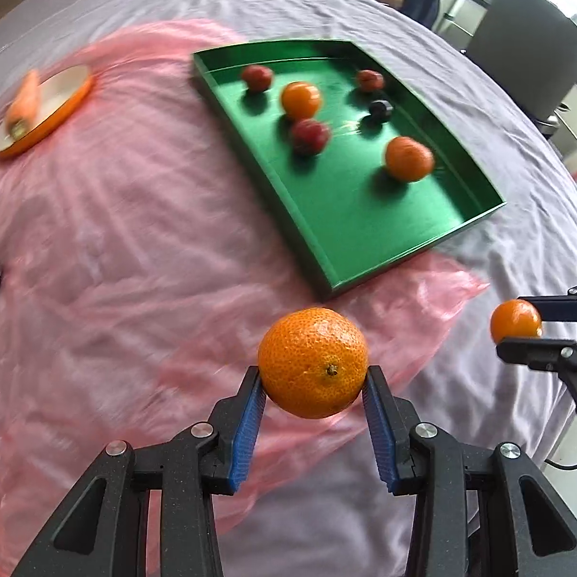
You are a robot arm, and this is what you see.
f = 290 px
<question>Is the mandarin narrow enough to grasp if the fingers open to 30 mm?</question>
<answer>no</answer>
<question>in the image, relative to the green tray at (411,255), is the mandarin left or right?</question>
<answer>left</answer>
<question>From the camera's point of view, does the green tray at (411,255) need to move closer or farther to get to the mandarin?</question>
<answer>closer</answer>
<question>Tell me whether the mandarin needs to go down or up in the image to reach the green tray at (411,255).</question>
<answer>up</answer>
